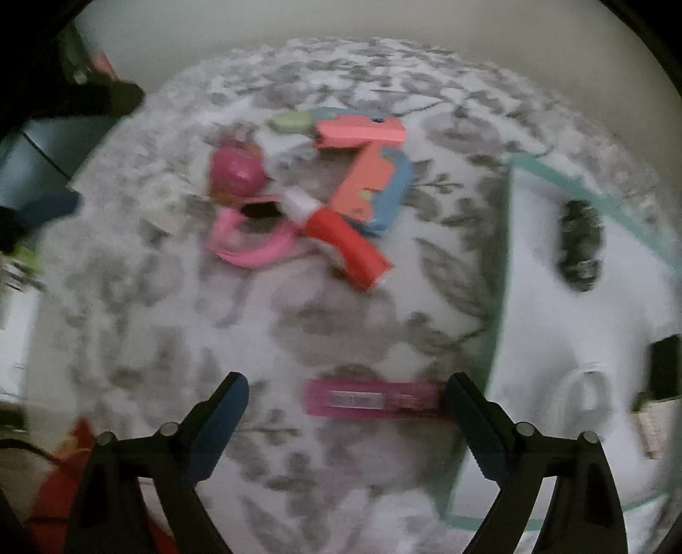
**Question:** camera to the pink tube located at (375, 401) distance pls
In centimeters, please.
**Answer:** It's 12.2 cm away.

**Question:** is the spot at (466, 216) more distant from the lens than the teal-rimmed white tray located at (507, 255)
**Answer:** yes

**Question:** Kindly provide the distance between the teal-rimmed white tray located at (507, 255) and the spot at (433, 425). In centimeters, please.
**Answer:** My estimate is 9.9 cm.

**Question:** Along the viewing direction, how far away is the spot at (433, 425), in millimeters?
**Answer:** 123 mm, roughly.

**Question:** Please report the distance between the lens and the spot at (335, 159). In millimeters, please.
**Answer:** Depth: 187 mm.

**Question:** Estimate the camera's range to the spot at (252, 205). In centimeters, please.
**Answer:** It's 16.5 cm away.

